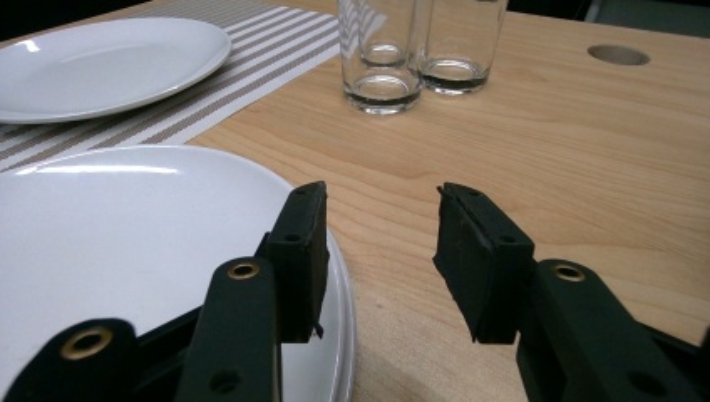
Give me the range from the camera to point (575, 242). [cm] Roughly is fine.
The depth is 17cm.
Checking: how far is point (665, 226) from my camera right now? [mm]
About 173mm from the camera.
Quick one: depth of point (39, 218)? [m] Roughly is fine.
Point (39, 218) sits about 0.17m away.
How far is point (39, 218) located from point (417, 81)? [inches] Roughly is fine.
They're about 9in apart.
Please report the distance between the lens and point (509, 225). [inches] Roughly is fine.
Roughly 3in.
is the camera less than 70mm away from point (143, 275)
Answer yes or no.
no
